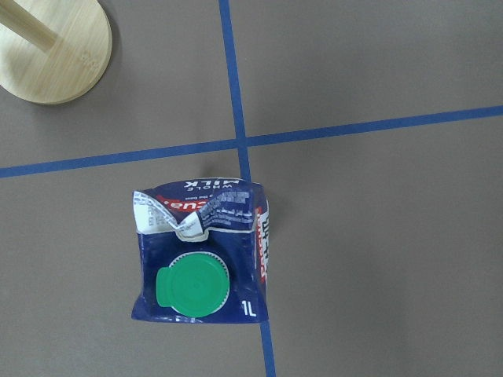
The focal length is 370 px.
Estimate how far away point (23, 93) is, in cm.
36.7
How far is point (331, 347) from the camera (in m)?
0.38
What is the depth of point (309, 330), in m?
0.38
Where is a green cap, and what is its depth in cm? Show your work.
Pixel: (192, 288)
Edges: (156, 284), (229, 284)
Size in the image = 229 − 156 = 73 px
Actual size ≈ 3.7 cm
Depth = focal length × actual size ÷ size in the image = 370 × 3.7 ÷ 73 = 18.8 cm
